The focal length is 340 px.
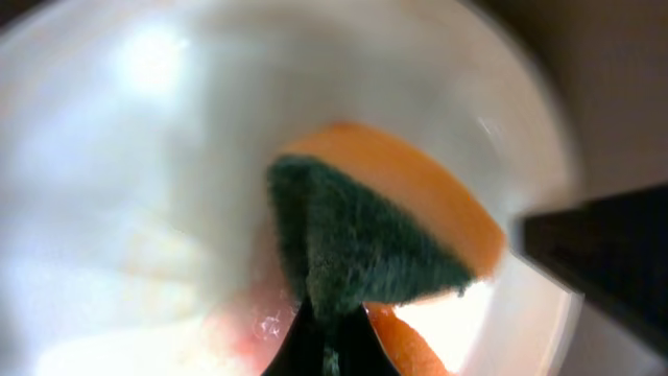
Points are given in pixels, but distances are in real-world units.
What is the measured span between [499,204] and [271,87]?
0.308ft

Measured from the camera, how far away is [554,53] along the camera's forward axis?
0.13 meters

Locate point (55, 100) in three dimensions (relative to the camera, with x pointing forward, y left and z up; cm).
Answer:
(7.6, 6.4, 2.0)

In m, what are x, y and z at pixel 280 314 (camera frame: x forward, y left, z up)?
(0.101, 0.017, -0.038)

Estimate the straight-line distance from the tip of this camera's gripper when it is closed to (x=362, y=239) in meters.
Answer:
0.02

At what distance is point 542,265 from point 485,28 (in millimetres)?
91

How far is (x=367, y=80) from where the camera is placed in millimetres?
102

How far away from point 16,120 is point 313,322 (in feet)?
0.26

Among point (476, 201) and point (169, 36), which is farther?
point (476, 201)

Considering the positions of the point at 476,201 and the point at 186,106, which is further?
the point at 476,201

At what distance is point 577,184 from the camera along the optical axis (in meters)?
0.15

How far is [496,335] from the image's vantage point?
137mm

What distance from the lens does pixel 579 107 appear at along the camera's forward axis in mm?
143

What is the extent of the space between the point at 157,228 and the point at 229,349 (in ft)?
0.14

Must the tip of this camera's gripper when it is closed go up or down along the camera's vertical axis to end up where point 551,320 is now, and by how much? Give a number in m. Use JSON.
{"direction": "down", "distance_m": 0.023}

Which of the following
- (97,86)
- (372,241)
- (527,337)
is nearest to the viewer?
(97,86)

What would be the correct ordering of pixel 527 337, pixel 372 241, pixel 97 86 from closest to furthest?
pixel 97 86
pixel 372 241
pixel 527 337

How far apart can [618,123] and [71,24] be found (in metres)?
0.20

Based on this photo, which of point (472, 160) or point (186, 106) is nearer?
point (186, 106)

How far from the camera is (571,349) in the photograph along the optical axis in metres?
0.17

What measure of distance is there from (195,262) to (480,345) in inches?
4.47

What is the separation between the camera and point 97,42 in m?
0.08

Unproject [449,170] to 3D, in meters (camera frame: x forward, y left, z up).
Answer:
(0.117, -0.039, 0.006)

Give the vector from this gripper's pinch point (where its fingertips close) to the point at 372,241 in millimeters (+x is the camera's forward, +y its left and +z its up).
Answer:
(14, -13, 17)

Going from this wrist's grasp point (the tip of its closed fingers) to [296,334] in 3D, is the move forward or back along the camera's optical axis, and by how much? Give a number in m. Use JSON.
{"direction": "back", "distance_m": 0.026}

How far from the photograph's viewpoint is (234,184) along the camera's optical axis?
9.3 cm

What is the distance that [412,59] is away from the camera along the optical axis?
107mm
